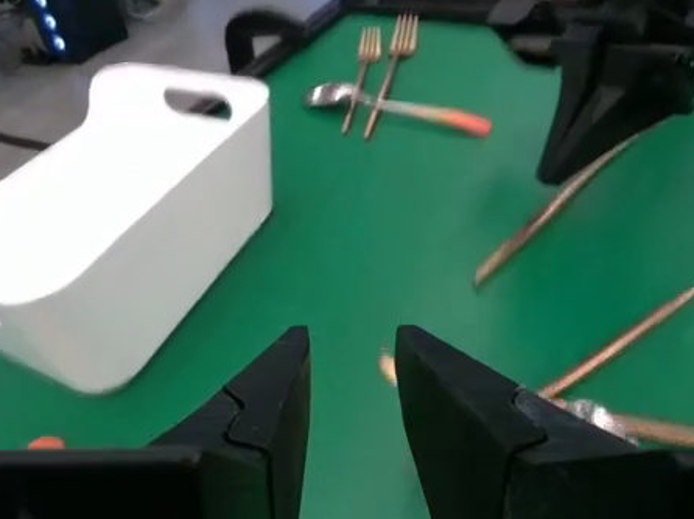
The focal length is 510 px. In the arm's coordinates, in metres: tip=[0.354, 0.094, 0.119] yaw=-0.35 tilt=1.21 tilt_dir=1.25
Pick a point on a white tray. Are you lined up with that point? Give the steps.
White tray: pixel (98, 210)
Spot straight below the gripper: below the image
Error right in the image ≈ -0.166 m
Error up in the image ≈ 0.217 m
Image right, in the arm's axes = (cos(yaw), sin(yaw)) = (cos(-0.35), sin(-0.35)) = (0.939, -0.343)
Image up, in the arm's axes = (-sin(yaw), cos(yaw)) = (0.343, 0.939)
Move = error right · image right + error up · image up = -0.166 · (0.939, -0.343) + 0.217 · (0.343, 0.939) = (-0.081, 0.261) m
New position = tip + move = (0.354, 0.094) + (-0.081, 0.261) = (0.273, 0.355) m
Length of the move = √((-0.081)² + 0.261²) = 0.273 m
Lined up (within 0.02 m)? 0.273 ≥ 0.02, so no
